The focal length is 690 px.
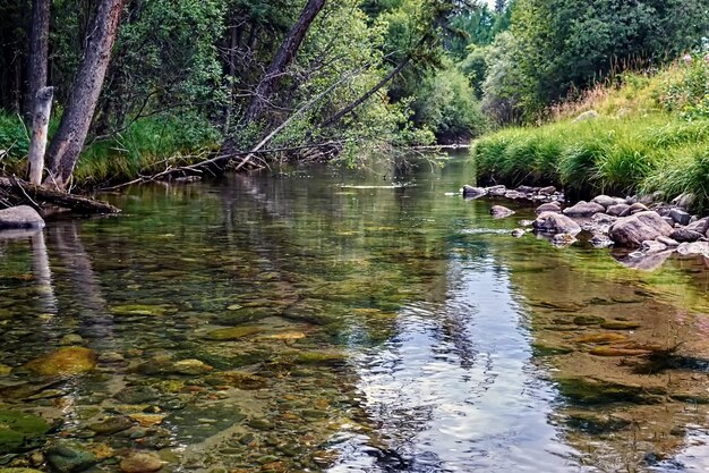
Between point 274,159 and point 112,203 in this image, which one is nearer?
point 112,203

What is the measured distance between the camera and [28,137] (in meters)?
11.3

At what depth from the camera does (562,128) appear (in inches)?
552

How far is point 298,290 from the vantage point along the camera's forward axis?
203 inches

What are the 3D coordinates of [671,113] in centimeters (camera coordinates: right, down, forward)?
(594, -229, 1298)

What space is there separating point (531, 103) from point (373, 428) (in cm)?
2993

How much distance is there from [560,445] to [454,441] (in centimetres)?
40

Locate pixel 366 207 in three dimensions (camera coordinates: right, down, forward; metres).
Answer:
(0.20, -0.49, 11.47)

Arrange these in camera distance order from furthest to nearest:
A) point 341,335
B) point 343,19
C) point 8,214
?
1. point 343,19
2. point 8,214
3. point 341,335

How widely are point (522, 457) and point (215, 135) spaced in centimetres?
1333

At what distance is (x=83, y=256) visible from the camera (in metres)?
6.52

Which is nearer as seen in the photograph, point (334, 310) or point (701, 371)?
point (701, 371)

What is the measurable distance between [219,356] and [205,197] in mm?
9245

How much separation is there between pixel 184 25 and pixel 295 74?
2.99 meters

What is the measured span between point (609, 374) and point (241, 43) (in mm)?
20111

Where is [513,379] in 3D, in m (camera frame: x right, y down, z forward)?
(0.77, 0.69, 3.34)

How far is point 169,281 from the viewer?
545cm

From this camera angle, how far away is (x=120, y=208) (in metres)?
10.6

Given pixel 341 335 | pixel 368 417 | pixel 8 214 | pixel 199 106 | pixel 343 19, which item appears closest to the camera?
pixel 368 417

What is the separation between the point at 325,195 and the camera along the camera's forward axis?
13.5m

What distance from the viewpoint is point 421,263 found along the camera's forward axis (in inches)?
250

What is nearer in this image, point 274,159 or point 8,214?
point 8,214

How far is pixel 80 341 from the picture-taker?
3793mm
